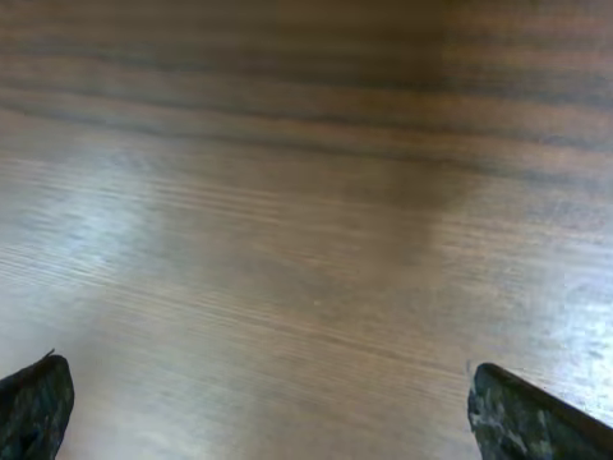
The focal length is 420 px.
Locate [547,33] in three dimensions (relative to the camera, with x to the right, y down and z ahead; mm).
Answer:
(51, -42, 91)

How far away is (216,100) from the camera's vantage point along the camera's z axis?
0.120m

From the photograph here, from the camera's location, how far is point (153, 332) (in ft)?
0.582

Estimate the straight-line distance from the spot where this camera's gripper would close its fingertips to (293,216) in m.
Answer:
0.052

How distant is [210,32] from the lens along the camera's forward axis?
0.365ft

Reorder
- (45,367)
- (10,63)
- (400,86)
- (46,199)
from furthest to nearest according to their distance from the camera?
(46,199) > (10,63) > (400,86) > (45,367)

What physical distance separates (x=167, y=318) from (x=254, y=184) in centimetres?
7.8

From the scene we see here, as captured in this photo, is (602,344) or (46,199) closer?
(602,344)

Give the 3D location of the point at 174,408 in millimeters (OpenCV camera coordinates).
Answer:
(-65, 88, 200)

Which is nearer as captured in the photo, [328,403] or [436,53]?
[436,53]

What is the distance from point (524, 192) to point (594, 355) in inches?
2.12

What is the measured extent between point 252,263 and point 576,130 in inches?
3.86

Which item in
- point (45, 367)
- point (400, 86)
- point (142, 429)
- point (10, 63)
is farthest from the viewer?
point (142, 429)

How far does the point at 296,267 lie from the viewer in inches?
5.45

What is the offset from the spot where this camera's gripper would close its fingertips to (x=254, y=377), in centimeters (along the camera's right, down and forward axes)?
(-1.4, 2.6, 7.6)

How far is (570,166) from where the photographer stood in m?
0.101

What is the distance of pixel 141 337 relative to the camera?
0.597ft

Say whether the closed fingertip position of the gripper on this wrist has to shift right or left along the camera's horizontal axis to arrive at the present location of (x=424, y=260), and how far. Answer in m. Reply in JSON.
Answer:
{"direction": "right", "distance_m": 0.042}

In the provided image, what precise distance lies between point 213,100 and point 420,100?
0.058 metres

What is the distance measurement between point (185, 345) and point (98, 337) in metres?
0.051

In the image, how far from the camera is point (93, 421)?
23.2 centimetres

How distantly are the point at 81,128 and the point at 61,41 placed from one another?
28 millimetres

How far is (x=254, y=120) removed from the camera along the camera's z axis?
0.119 metres

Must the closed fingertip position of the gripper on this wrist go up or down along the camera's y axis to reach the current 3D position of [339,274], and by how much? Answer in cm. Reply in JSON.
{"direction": "up", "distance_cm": 2.0}

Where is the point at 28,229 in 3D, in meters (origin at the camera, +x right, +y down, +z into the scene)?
(-0.122, 0.000, 0.172)

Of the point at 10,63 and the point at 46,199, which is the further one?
the point at 46,199

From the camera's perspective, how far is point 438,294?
0.127 meters
